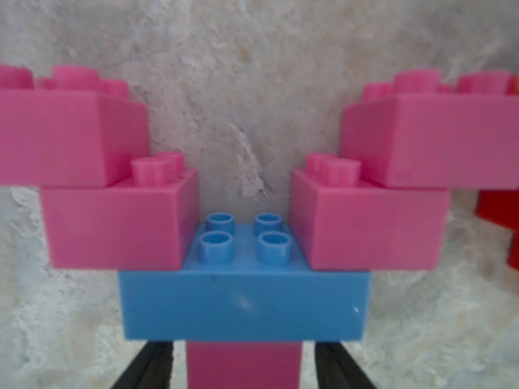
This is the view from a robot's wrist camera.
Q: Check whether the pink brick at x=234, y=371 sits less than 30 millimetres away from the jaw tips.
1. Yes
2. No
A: 1
